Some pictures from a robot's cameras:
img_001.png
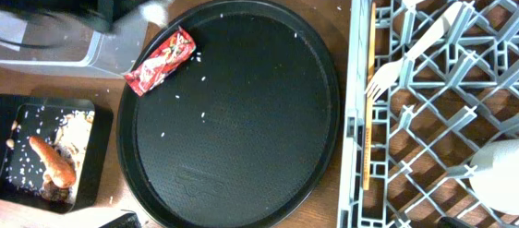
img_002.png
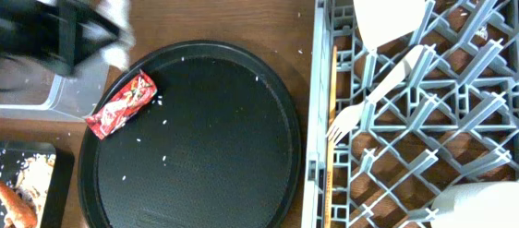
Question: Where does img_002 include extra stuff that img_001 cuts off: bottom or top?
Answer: top

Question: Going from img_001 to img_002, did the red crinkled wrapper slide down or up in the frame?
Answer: down

